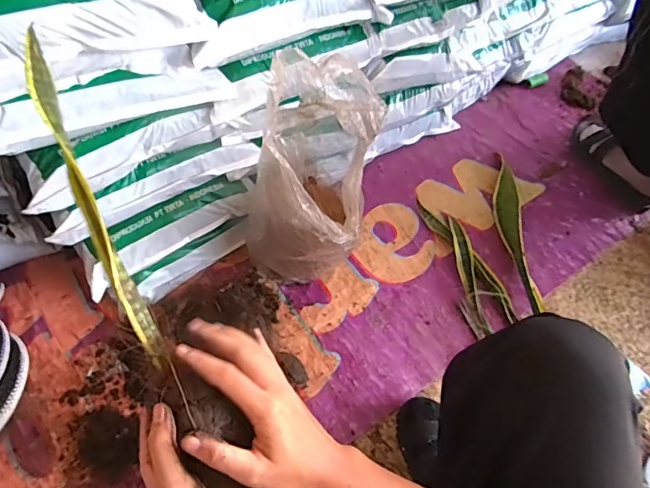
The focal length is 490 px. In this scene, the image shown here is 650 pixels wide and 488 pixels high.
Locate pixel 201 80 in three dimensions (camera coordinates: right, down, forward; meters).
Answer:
(-0.177, -0.235, 0.694)

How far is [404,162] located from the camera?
112.0cm

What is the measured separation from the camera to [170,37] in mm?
604

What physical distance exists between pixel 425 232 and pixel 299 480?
720mm

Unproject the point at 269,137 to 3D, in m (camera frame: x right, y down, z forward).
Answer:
(-0.079, -0.151, 0.685)

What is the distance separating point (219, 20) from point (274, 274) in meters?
0.443

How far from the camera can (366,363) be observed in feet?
2.767

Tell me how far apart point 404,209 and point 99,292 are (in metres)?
0.609

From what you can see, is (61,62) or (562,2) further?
(562,2)

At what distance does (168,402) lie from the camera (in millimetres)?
347

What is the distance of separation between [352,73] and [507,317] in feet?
1.678

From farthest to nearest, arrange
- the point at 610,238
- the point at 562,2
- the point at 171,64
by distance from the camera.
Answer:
the point at 562,2 > the point at 610,238 > the point at 171,64

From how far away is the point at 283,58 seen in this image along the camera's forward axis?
2.192ft

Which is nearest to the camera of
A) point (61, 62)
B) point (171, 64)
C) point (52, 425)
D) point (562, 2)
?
point (61, 62)

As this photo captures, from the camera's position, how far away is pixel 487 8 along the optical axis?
97.7 centimetres

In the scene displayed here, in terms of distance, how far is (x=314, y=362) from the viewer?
2.748 feet

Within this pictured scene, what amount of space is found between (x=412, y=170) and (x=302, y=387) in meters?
0.559

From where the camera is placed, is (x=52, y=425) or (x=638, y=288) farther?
(x=638, y=288)

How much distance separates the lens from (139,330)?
37.8cm

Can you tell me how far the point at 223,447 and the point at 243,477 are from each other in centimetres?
2.5

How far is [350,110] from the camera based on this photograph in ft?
2.469

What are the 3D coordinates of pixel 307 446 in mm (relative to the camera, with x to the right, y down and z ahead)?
(-13, 150, 360)

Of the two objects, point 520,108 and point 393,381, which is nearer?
point 393,381
